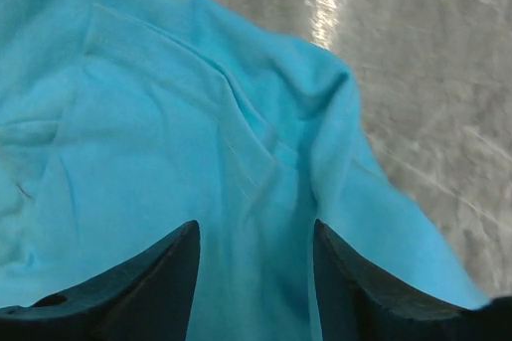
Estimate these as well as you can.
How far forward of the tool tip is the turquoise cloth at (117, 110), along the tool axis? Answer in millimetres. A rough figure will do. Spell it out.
Forty-three millimetres.
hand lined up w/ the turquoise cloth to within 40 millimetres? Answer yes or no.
No.
